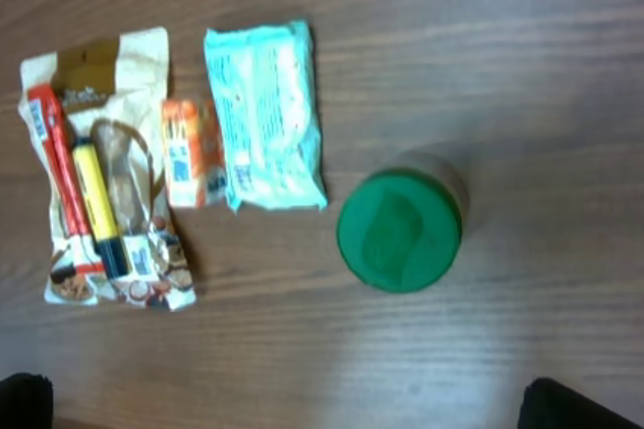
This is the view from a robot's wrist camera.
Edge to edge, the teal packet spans 68 mm.
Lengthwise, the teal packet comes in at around 125 mm.
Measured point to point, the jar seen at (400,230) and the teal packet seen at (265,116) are 131 mm apart.
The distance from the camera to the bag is 394 mm.
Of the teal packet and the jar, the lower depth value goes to the jar.
